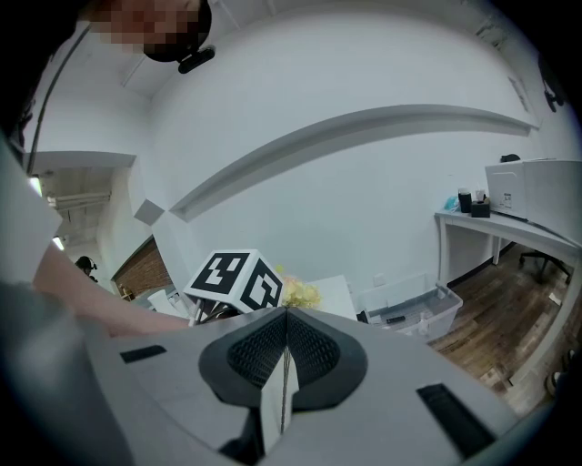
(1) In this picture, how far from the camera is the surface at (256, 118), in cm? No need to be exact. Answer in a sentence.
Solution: Measured from the camera, the surface at (256, 118) is 69 cm away.
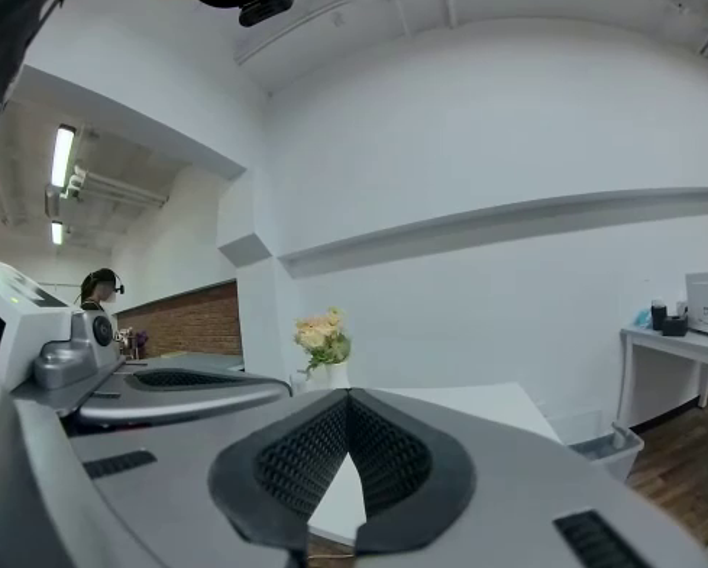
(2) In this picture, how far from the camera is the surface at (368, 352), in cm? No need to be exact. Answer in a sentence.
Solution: Measured from the camera, the surface at (368, 352) is 130 cm away.
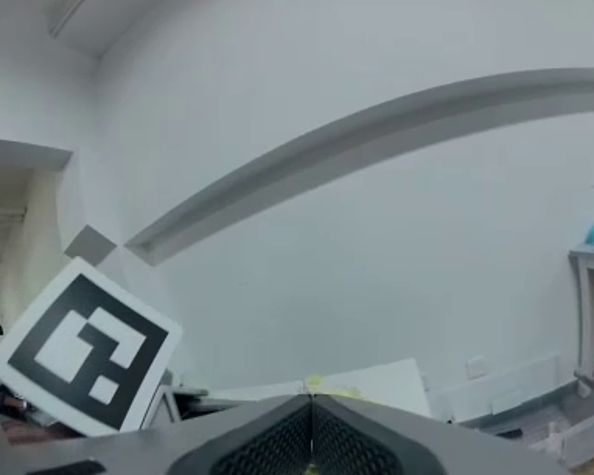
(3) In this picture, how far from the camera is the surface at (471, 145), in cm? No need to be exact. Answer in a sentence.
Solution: Measured from the camera, the surface at (471, 145) is 77 cm away.
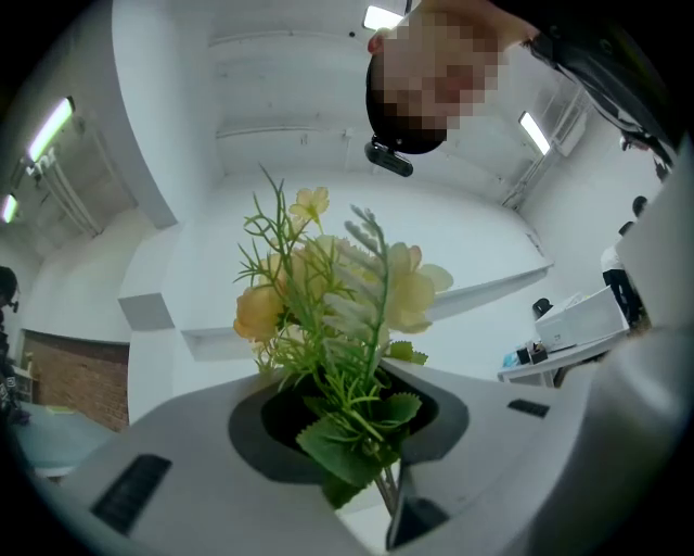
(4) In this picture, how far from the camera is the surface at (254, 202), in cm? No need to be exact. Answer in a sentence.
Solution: Measured from the camera, the surface at (254, 202) is 117 cm away.
